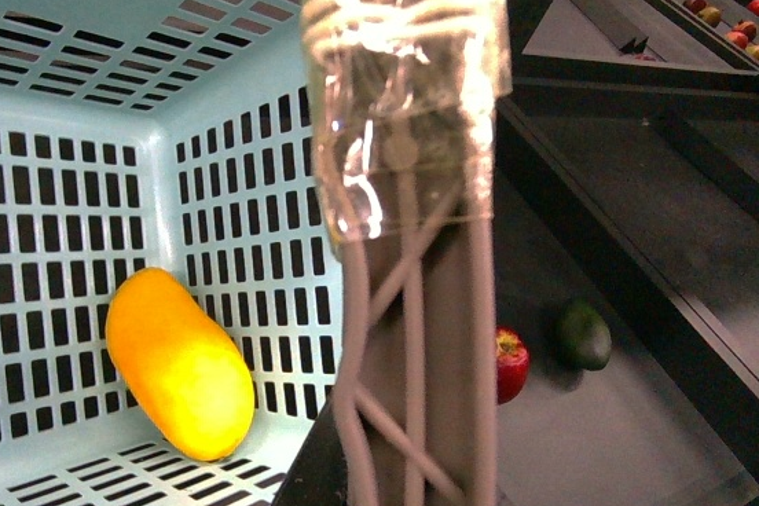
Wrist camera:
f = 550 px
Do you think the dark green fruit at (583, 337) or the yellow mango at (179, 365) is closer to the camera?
The yellow mango.
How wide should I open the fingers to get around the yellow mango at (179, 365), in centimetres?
~5.8 centimetres.
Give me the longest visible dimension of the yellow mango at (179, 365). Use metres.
~0.110 metres.
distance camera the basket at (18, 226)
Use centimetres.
~28.7 centimetres.
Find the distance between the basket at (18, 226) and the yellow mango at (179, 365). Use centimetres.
~11.3 centimetres.
